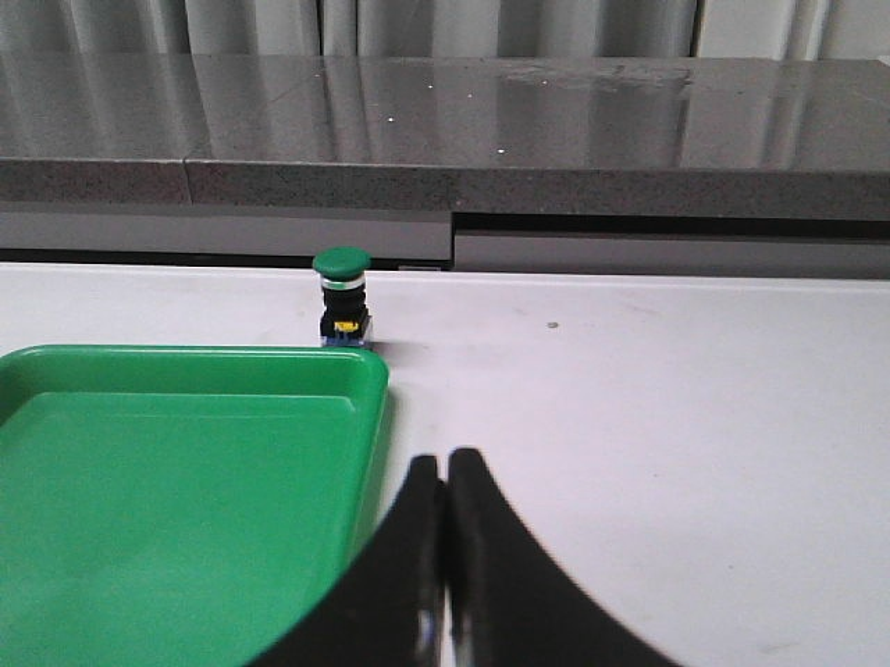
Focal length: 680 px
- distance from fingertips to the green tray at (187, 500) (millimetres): 288
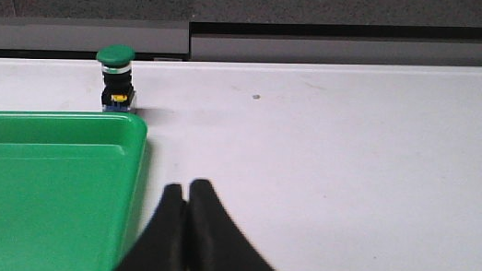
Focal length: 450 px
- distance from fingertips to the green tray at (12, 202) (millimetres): 300
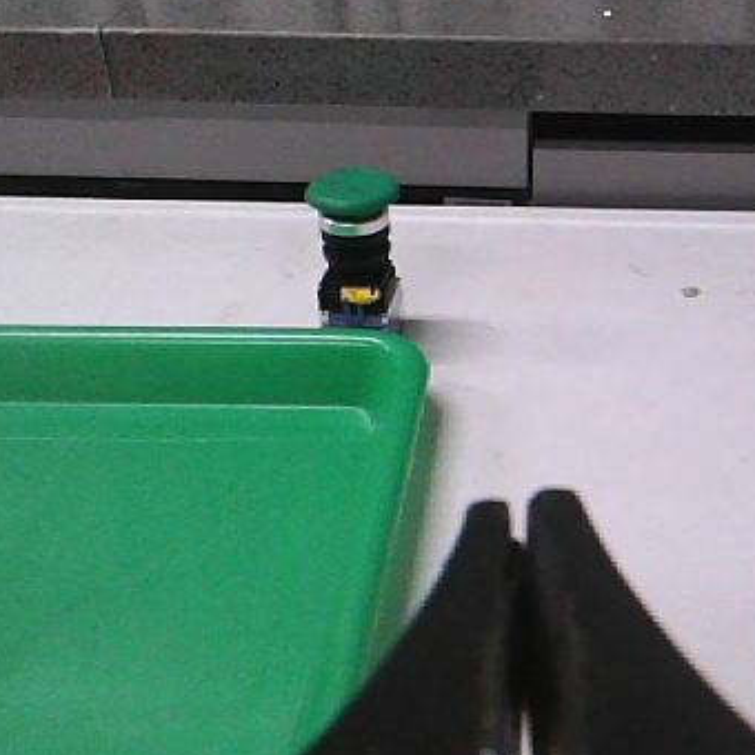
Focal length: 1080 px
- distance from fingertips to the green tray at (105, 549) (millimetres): 298
